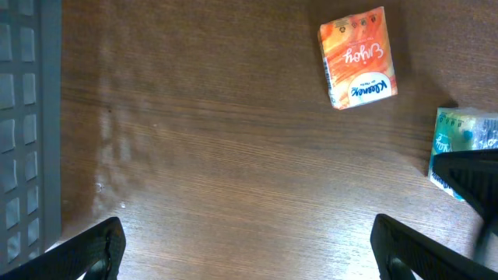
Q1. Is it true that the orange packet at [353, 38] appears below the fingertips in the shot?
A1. No

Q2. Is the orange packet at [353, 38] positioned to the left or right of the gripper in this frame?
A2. Right

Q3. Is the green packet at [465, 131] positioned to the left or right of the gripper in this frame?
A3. Right

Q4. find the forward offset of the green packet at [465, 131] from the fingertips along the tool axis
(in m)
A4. 0.123 metres

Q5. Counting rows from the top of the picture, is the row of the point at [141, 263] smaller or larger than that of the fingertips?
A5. Larger

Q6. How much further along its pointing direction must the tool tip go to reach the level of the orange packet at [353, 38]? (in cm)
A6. 15.7 centimetres

